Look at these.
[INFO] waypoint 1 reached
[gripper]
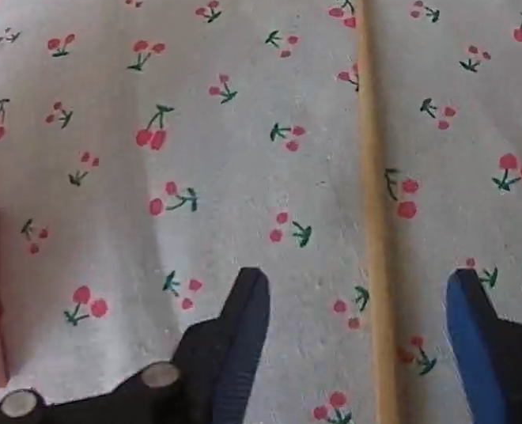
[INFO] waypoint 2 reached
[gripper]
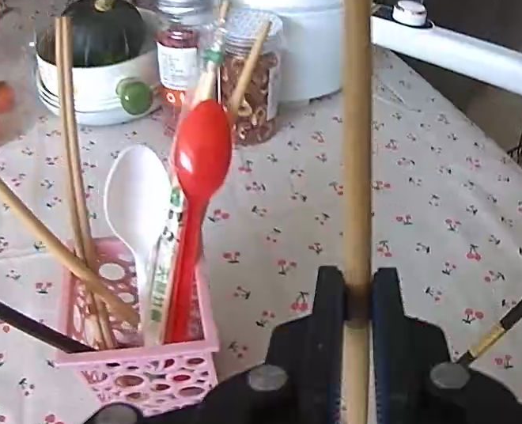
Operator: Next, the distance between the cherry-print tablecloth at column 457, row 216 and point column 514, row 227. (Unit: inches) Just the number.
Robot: 2.2
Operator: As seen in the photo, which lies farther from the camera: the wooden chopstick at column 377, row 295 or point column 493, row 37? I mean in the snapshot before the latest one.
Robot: point column 493, row 37
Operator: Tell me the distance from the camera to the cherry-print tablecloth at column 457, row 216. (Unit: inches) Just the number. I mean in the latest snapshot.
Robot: 16.0
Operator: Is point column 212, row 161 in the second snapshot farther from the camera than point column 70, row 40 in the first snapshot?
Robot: Yes.
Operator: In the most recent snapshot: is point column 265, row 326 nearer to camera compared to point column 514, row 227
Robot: Yes.
